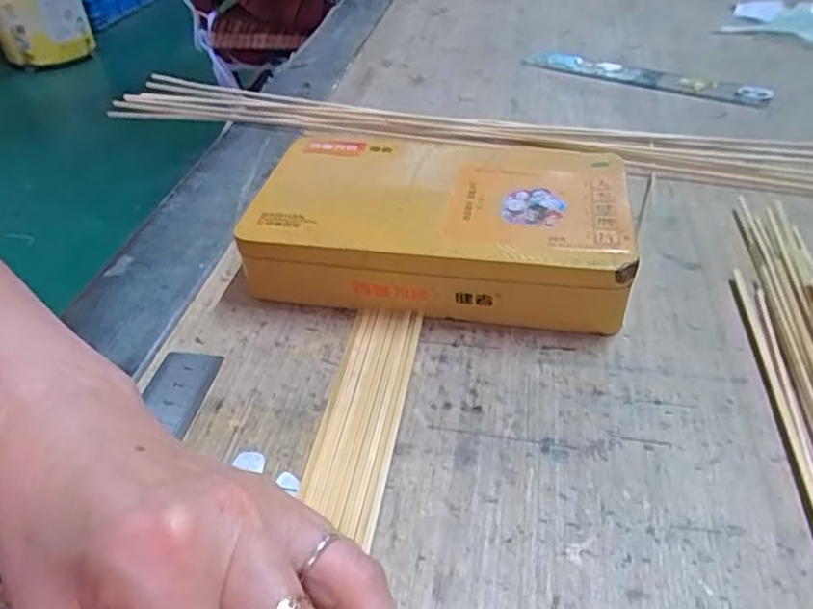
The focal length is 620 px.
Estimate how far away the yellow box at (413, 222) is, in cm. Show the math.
Edges: (240, 217), (639, 256)
Real span ~ 20.6 cm
Span in the image = sqrt((639 - 240)**2 + (256 - 217)**2) = 401 px
Distance from the camera = focal length * real span / span in the image = 620 * 20.6 / 401 = 31.9 cm
